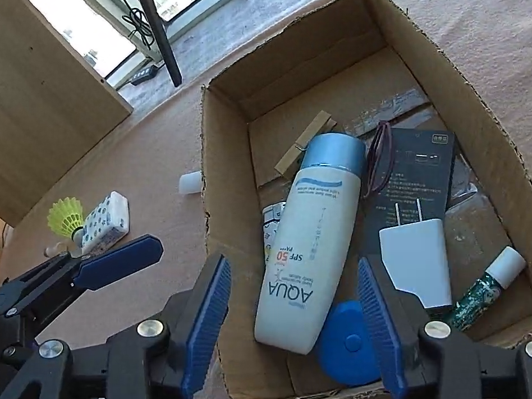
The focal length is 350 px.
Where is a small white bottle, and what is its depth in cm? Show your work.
Position in the image: (311, 246)
Endpoints: (277, 230), (347, 251)
Size in pixels = sqrt((347 - 277)**2 + (251 - 230)**2) = 73 px
Real size ~ 4.5 cm
Depth = focal length * real size / size in pixels = 350 * 4.5 / 73 = 21.6 cm
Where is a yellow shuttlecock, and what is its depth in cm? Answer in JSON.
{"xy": [64, 218], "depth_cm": 40.4}
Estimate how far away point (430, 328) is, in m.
0.075
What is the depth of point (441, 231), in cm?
16.9
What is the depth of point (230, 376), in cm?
15.6
